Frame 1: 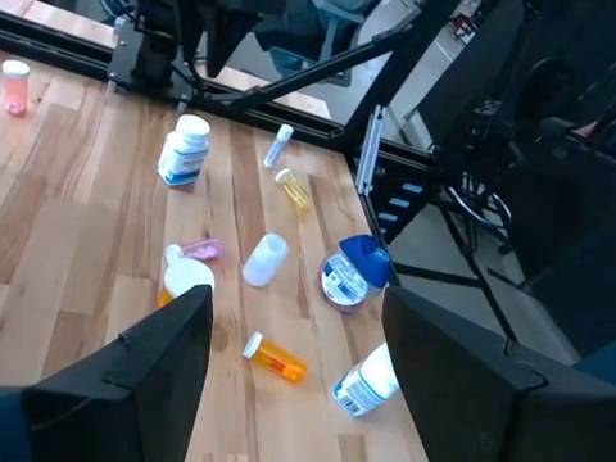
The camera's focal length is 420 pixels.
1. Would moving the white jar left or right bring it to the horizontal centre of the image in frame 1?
right
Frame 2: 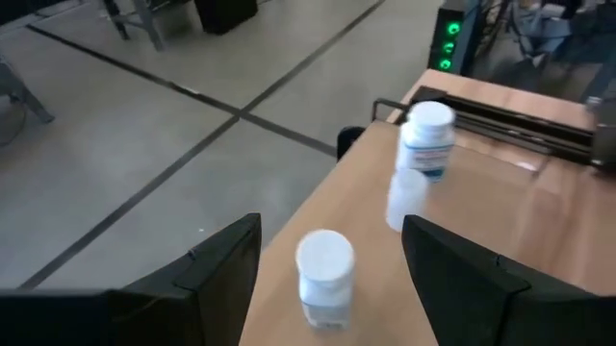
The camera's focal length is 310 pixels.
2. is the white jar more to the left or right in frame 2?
right
